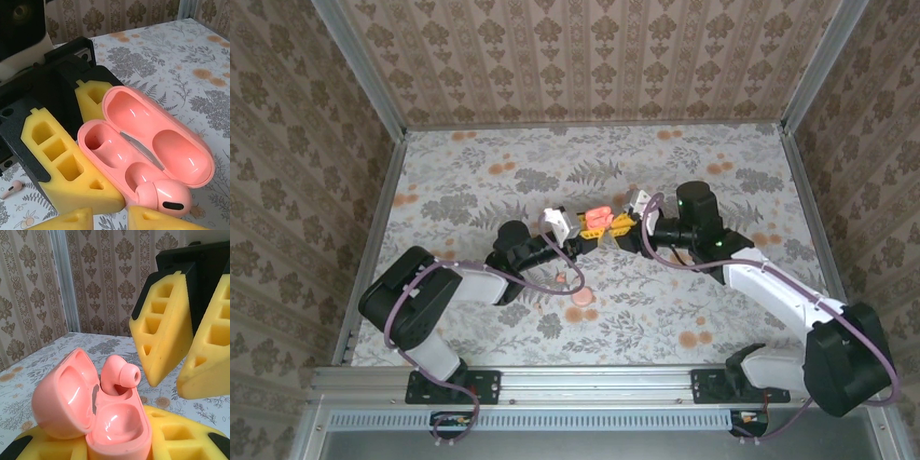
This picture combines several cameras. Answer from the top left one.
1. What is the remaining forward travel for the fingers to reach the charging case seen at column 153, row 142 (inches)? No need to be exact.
For the fingertips to be even with the charging case seen at column 153, row 142, the arm must advance 1 in.
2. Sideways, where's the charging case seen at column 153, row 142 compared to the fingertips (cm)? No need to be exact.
The TCP must translate sideways to align with the charging case seen at column 153, row 142, by 2 cm to the right.
